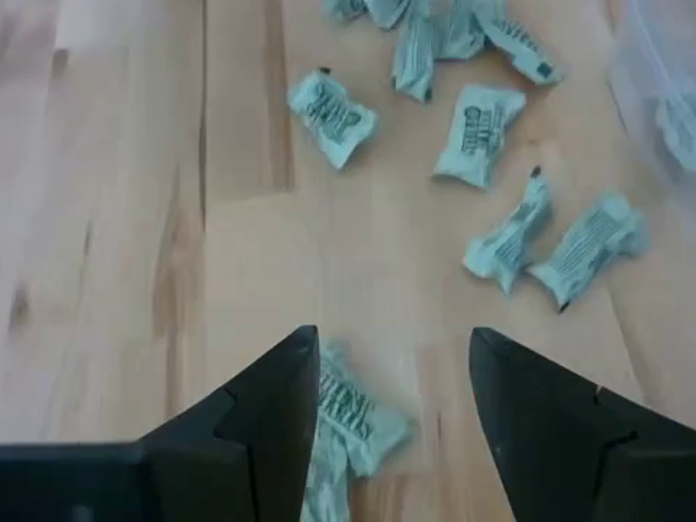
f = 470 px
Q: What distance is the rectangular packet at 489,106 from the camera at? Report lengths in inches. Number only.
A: 9.1
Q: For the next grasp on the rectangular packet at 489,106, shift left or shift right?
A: right
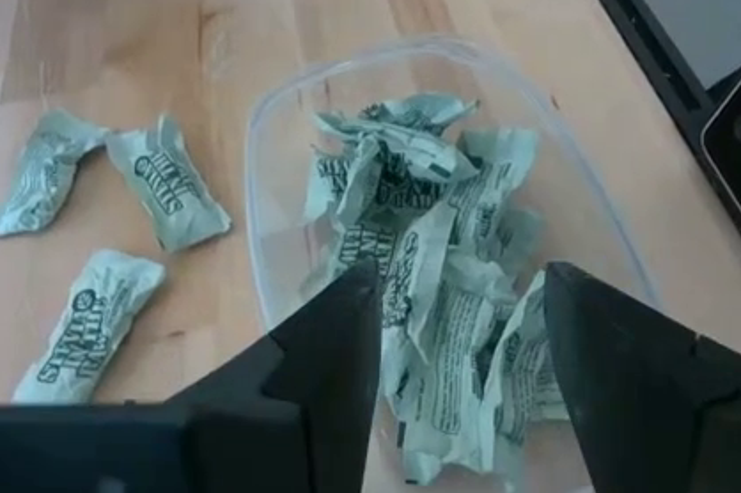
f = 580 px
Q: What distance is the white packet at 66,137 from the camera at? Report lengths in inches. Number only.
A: 9.1
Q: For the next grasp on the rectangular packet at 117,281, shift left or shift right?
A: left
